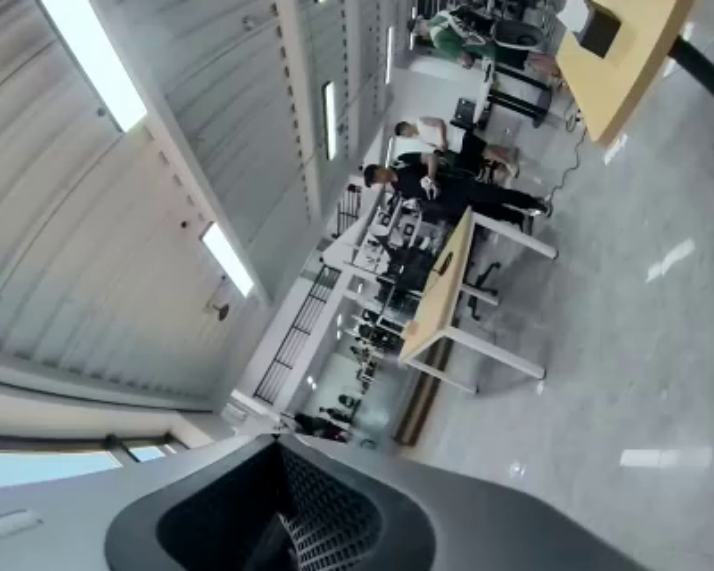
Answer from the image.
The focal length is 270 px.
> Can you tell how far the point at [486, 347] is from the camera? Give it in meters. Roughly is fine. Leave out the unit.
1.6
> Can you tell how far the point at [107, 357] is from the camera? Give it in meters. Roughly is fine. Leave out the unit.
1.5
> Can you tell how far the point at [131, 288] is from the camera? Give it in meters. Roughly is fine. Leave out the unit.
1.6
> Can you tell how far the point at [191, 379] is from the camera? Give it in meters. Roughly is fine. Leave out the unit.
2.8
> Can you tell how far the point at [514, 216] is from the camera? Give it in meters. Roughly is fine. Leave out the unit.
2.6
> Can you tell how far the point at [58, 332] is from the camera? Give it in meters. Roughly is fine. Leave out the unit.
1.1
